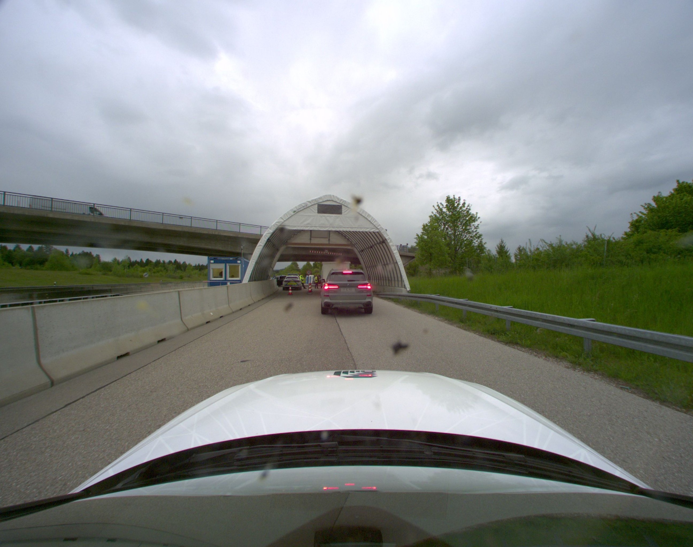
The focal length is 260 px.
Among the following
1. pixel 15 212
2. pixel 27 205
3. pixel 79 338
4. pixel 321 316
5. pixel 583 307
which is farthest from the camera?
pixel 27 205

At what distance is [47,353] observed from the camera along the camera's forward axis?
12.5ft

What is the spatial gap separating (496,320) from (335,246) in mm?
20398

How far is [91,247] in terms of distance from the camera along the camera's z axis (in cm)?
3233

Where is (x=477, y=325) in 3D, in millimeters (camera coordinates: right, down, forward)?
(3600, 1510, 7403)

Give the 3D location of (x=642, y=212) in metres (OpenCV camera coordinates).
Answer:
(17.02, -3.43, 15.18)

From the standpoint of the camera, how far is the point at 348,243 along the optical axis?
89.5ft

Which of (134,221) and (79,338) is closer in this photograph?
(79,338)

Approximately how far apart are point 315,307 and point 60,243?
3777cm

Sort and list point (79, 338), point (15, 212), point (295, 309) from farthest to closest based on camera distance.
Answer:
point (15, 212)
point (295, 309)
point (79, 338)

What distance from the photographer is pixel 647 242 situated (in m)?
11.3

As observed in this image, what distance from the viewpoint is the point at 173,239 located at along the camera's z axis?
28467mm

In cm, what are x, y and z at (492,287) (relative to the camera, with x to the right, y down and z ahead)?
(599, 67, 1104)

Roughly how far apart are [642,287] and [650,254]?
622 centimetres

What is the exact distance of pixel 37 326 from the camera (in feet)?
12.2

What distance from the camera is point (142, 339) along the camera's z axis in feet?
18.5

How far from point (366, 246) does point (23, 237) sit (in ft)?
110

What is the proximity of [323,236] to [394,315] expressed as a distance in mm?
18482

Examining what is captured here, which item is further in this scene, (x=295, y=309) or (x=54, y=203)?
(x=54, y=203)

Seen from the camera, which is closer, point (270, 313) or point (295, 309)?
point (270, 313)

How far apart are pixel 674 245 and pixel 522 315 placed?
9.71 m

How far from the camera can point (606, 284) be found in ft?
23.9

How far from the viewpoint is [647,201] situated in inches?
563
